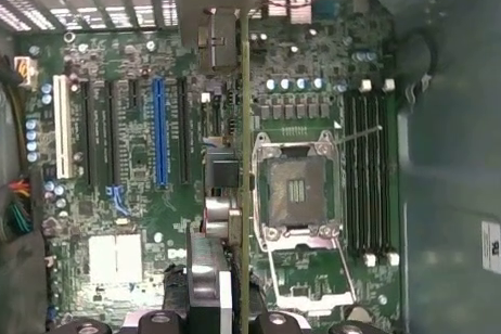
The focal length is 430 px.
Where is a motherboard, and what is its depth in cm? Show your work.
Location: (128, 117)
Edges: (42, 170), (396, 159)
Size in the image = √((396 - 42)² + (170 - 159)²) = 354 px
Real size ≈ 30.6 cm
Depth = focal length × real size / size in the image = 430 × 30.6 / 354 = 37.2 cm
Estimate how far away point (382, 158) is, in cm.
37.0
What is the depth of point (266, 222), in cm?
36.8
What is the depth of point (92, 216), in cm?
36.7
